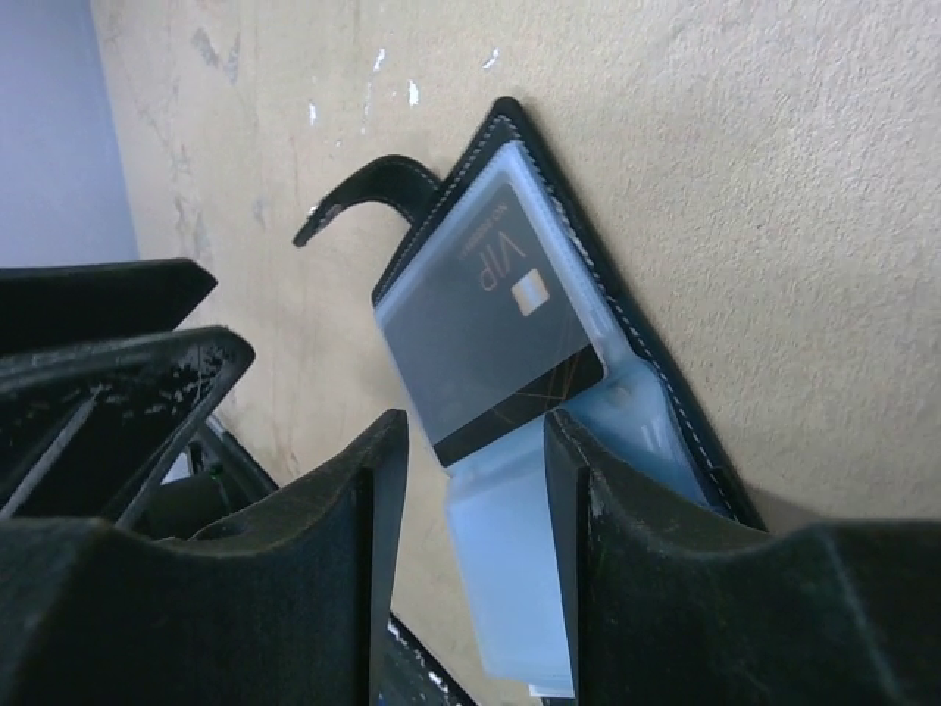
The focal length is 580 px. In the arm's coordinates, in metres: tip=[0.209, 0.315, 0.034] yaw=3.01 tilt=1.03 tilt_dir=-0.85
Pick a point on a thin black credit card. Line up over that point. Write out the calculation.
Thin black credit card: at (491, 349)
Where the gripper would land: (515, 409)
Offset right in the picture ≈ -0.009 m
Offset up in the picture ≈ 0.015 m
Picture right, in the arm's axes = (cos(yaw), sin(yaw)) = (cos(3.01), sin(3.01)) = (-0.991, 0.131)
Picture up, in the arm's axes = (-sin(yaw), cos(yaw)) = (-0.131, -0.991)
Move = offset right × picture right + offset up × picture up = -0.009 × (-0.991, 0.131) + 0.015 × (-0.131, -0.991) = (0.007, -0.016) m
New position = tip + move = (0.209, 0.315) + (0.007, -0.016) = (0.216, 0.299) m
Distance to move = √(0.007² + (-0.016)²) = 0.017 m
Lined up before moving (within 0.02 m)? 0.017 < 0.02, so yes
